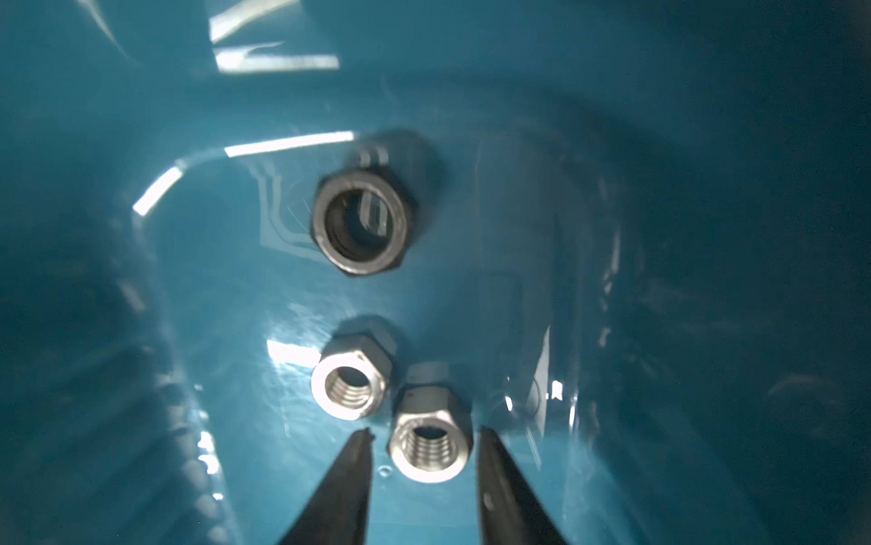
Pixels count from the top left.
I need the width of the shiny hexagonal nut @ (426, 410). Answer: ~2.4 centimeters
